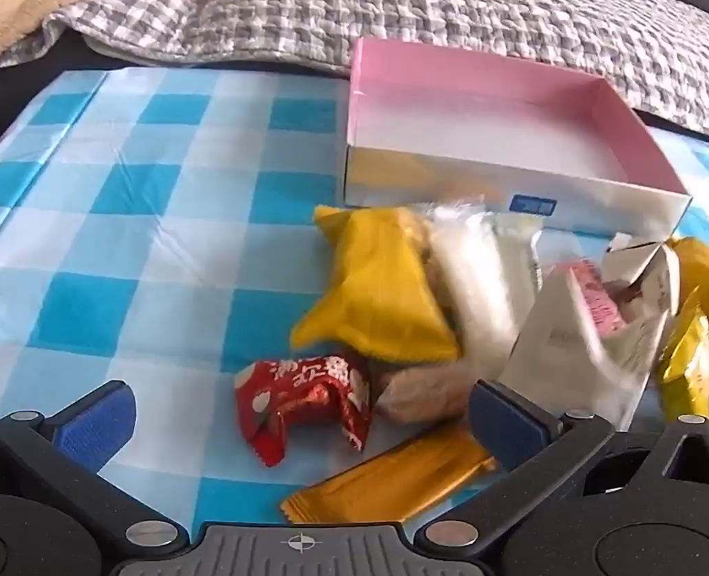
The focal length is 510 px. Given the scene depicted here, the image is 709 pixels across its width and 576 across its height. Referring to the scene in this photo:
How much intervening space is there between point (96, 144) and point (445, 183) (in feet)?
0.89

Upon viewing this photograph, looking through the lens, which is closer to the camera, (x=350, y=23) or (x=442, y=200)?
(x=442, y=200)

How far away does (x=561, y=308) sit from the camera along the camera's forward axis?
0.677 feet

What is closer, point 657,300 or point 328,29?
point 657,300

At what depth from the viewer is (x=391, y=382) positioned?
0.23 m

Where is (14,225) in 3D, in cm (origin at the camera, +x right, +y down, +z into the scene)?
(-23.0, -4.1, 29.1)

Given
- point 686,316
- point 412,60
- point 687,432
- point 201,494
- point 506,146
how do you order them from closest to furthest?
1. point 687,432
2. point 201,494
3. point 686,316
4. point 506,146
5. point 412,60

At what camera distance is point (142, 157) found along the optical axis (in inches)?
13.92

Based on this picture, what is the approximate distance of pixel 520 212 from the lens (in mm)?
326

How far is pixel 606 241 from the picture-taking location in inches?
13.11

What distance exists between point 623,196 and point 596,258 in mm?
47

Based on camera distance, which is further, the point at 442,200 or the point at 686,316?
the point at 442,200

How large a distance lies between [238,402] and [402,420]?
0.239ft

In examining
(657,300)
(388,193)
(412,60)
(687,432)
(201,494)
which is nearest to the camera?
(687,432)

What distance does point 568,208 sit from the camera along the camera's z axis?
1.052 feet

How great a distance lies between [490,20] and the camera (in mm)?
476

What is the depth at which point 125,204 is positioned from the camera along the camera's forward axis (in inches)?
12.51

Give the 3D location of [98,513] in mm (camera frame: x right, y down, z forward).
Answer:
(-36, 33, 62)

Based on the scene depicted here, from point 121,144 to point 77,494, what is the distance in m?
0.36

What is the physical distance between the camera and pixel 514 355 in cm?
21.9

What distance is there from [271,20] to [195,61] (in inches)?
3.44

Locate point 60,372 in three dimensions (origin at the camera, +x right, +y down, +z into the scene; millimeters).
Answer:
(-148, 45, 227)

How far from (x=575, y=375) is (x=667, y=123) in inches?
18.05
